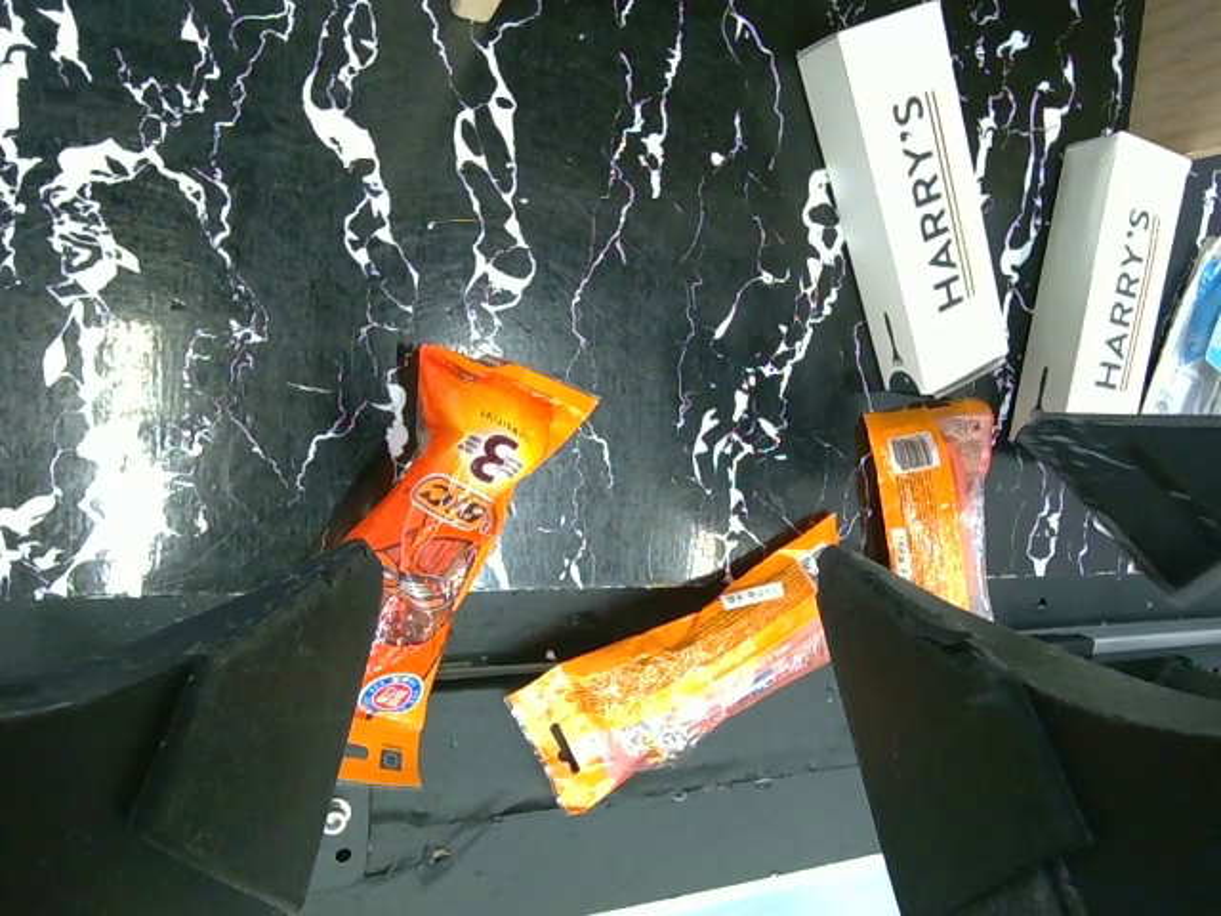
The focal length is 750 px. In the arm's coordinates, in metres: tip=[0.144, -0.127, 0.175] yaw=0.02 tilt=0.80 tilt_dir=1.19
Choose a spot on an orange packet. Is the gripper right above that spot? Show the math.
Orange packet: at (493, 418)
Spot straight below the gripper: (474, 468)
Offset right in the image ~ 0.008 m
Offset up in the image ~ 0.017 m
Image right, in the arm's axes = (cos(yaw), sin(yaw)) = (cos(0.02), sin(0.02)) = (1.000, 0.020)
Image up, in the arm's axes = (-sin(yaw), cos(yaw)) = (-0.020, 1.000)
Move = offset right * image right + offset up * image up = 0.008 * (1.000, 0.020) + 0.017 * (-0.020, 1.000) = (0.008, 0.017) m
New position = tip + move = (0.144, -0.127) + (0.008, 0.017) = (0.152, -0.110) m
Length of the move = sqrt(0.008**2 + 0.017**2) = 0.019 m
Lined up (within 0.02 m)? 0.019 < 0.02, so yes
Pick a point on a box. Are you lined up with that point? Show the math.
Box: at (880, 77)
Spot straight below the gripper: (474, 468)
Offset right in the image ~ 0.177 m
Offset up in the image ~ 0.160 m
Image right, in the arm's axes = (cos(yaw), sin(yaw)) = (cos(0.02), sin(0.02)) = (1.000, 0.020)
Image up, in the arm's axes = (-sin(yaw), cos(yaw)) = (-0.020, 1.000)
Move = offset right * image right + offset up * image up = 0.177 * (1.000, 0.020) + 0.160 * (-0.020, 1.000) = (0.174, 0.164) m
New position = tip + move = (0.144, -0.127) + (0.174, 0.164) = (0.318, 0.037) m
Length of the move = sqrt(0.174**2 + 0.164**2) = 0.239 m
Lined up (within 0.02 m)? 0.239 >= 0.02, so no
